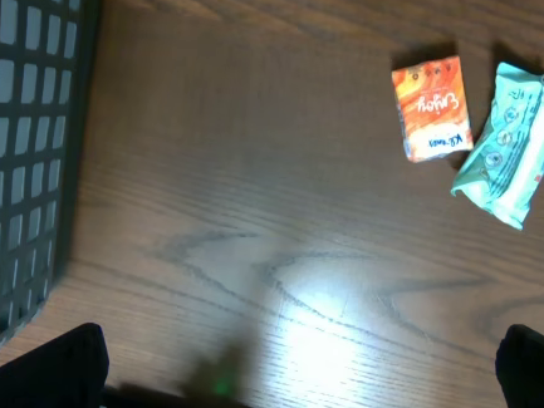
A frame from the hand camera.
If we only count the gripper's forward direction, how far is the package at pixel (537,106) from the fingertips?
Still 25.1 centimetres.

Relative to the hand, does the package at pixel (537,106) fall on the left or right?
For the package at pixel (537,106), it's right.

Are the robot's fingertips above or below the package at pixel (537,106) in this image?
The robot's fingertips appear below the package at pixel (537,106) in the image.

